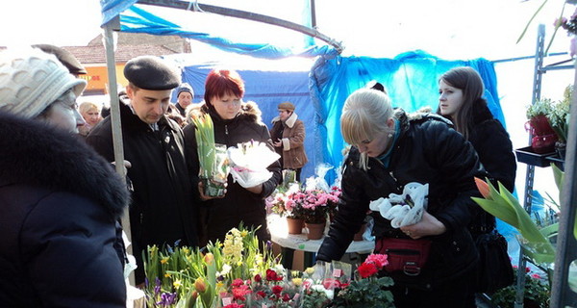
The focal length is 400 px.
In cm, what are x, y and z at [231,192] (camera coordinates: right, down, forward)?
(-37, 25, 257)

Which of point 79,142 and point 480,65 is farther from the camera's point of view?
point 480,65

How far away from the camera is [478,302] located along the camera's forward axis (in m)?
3.14

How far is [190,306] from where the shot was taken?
4.97 ft

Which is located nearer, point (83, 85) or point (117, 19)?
point (83, 85)

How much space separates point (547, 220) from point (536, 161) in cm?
88

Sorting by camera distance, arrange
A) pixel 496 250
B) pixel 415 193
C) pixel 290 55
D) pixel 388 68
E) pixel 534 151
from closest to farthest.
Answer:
pixel 415 193 < pixel 496 250 < pixel 534 151 < pixel 290 55 < pixel 388 68

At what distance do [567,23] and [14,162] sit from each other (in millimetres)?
1522

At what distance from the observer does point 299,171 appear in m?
6.12

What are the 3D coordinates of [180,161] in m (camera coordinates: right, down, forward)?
(-0.61, 0.04, 2.25)

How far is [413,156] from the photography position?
178 cm

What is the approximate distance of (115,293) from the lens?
850 millimetres

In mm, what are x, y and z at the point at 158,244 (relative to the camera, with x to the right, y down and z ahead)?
(-682, 476, 2092)

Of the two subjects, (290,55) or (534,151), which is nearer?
(534,151)

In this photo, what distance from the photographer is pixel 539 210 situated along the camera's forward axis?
320cm

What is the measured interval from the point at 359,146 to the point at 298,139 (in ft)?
13.3

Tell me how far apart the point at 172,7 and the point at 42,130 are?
6.74ft

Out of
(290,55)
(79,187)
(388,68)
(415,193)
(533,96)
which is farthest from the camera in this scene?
(388,68)

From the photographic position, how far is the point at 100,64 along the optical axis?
18.2 m

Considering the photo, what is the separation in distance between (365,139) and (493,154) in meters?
1.14

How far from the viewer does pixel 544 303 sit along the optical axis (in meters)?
2.76

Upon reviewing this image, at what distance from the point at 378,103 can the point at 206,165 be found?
1024mm

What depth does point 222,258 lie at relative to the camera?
1800mm
